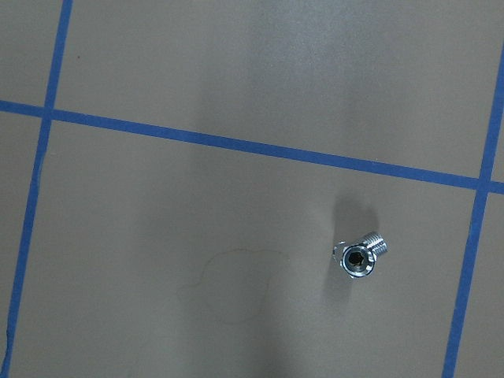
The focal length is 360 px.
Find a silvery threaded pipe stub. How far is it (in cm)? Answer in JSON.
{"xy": [356, 256], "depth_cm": 28.0}
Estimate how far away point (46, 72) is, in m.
0.344
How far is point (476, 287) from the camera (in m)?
0.314
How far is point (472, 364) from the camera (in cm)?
31.4
